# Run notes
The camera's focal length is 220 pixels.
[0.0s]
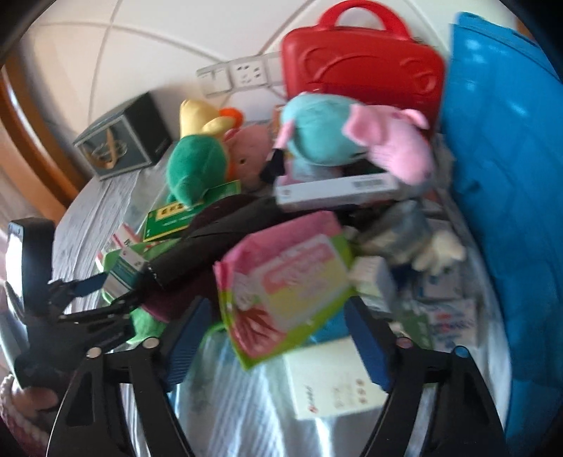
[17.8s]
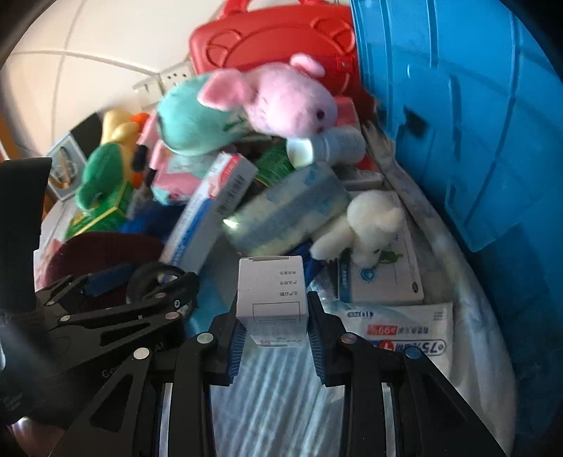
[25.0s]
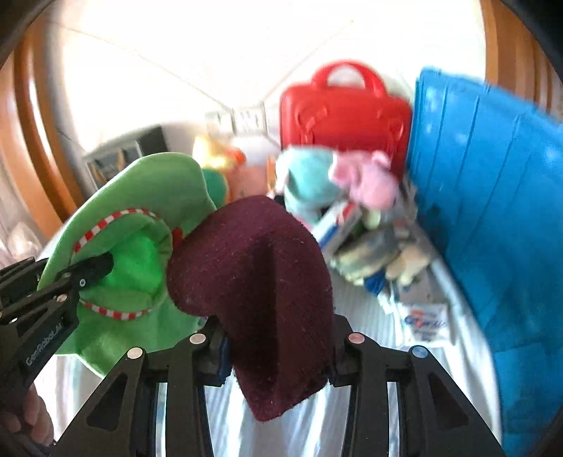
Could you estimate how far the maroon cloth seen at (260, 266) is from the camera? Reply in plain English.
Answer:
It's about 0.081 metres away.
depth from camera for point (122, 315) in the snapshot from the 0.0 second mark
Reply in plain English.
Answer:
Approximately 0.128 metres.
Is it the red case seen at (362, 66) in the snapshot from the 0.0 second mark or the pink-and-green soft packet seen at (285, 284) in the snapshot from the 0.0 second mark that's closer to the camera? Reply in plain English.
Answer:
Pretty sure it's the pink-and-green soft packet.
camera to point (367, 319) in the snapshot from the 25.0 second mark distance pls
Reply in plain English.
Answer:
0.231 metres from the camera.
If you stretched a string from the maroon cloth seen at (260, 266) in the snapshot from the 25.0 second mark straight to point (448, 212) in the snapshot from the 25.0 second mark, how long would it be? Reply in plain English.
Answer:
Best guess: 0.272 metres.
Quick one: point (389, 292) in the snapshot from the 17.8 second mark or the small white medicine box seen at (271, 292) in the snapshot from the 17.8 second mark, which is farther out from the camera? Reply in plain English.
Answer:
Point (389, 292) in the snapshot from the 17.8 second mark is the more distant one.
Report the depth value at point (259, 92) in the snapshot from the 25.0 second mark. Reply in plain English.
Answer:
The camera is 0.461 metres from point (259, 92) in the snapshot from the 25.0 second mark.
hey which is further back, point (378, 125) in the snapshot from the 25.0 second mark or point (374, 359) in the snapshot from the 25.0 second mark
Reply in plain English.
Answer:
It's point (378, 125) in the snapshot from the 25.0 second mark.
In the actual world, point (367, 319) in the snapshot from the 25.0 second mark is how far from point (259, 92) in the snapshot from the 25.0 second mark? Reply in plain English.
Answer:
I'd say 0.547 metres.
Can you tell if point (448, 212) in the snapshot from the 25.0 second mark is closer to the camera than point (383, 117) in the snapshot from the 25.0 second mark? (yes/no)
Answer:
yes
